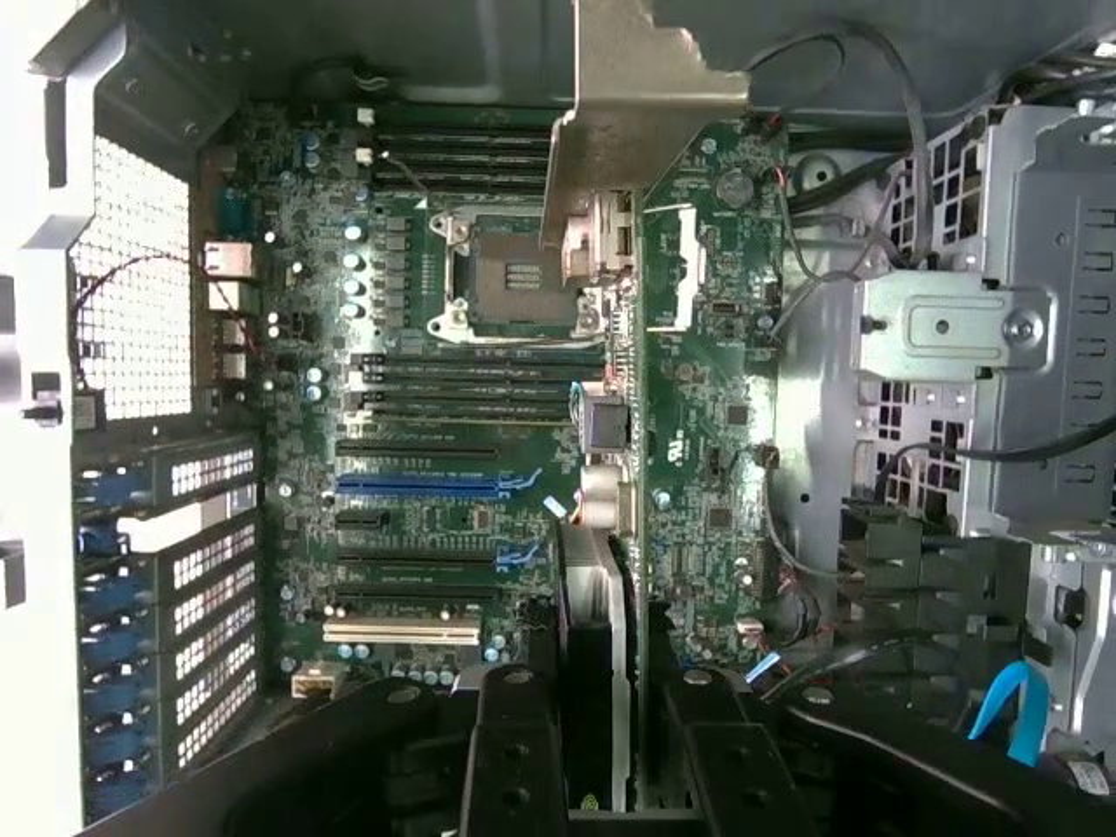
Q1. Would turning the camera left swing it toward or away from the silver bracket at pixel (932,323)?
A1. Away from.

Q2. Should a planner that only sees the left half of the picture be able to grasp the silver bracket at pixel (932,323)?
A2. No.

